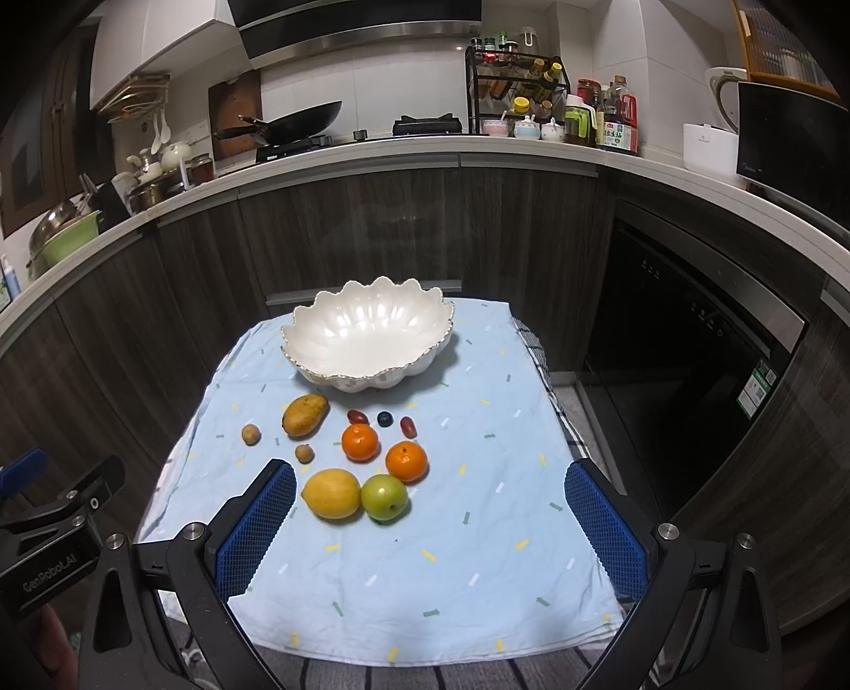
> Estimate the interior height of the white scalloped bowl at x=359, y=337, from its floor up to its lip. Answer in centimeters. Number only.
6.0
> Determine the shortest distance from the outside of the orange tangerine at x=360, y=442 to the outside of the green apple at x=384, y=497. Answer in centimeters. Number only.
5.3
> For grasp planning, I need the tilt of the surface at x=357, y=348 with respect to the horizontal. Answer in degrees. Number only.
3
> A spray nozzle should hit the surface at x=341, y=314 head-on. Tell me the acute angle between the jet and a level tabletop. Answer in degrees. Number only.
44
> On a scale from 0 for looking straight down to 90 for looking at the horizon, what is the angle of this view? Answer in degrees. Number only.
54
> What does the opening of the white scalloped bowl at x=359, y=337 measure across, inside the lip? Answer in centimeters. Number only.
27.0
